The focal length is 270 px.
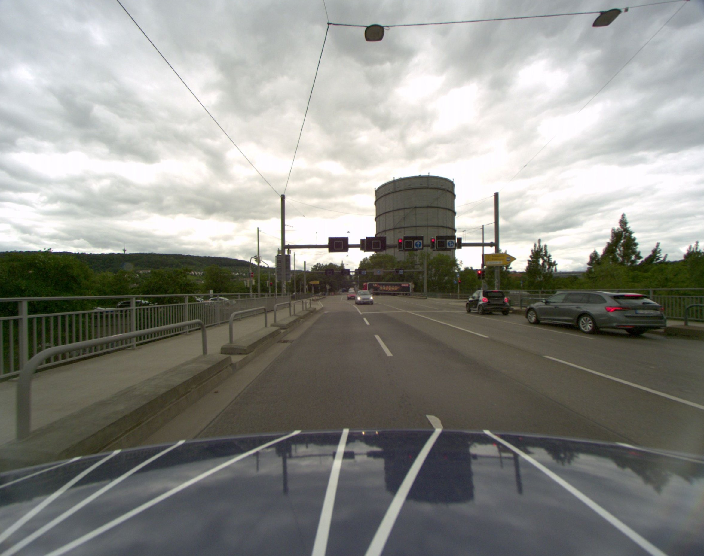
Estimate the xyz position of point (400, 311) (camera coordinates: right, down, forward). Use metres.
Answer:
(3.66, 2.59, 21.00)

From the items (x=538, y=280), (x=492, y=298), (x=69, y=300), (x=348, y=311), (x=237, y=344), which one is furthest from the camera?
(x=538, y=280)

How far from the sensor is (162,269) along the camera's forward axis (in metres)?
24.2

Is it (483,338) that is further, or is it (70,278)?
(70,278)

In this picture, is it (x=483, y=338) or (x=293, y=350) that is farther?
(x=483, y=338)

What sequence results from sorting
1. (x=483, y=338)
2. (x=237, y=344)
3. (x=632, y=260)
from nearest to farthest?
(x=237, y=344) < (x=483, y=338) < (x=632, y=260)

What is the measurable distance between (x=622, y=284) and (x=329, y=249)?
21.1 metres

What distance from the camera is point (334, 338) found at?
9.39 metres

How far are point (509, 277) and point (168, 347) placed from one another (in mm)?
32073

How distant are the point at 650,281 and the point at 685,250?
2118cm

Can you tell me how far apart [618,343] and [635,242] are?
2432cm

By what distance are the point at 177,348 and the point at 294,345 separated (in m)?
3.20

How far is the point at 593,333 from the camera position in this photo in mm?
9014

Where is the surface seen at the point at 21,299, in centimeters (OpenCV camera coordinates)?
(-2643, 168, 2122)

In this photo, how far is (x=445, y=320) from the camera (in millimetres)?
14415

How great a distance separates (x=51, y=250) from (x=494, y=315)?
123 feet

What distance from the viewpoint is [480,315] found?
16.9 meters

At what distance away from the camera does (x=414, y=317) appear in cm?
1643

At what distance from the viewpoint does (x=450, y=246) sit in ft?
81.2

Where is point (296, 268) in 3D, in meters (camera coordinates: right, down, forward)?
(-14.92, -2.43, 72.12)

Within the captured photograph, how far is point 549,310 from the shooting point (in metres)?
11.1

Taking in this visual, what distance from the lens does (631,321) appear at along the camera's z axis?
8427mm

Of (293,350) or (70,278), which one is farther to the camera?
(70,278)
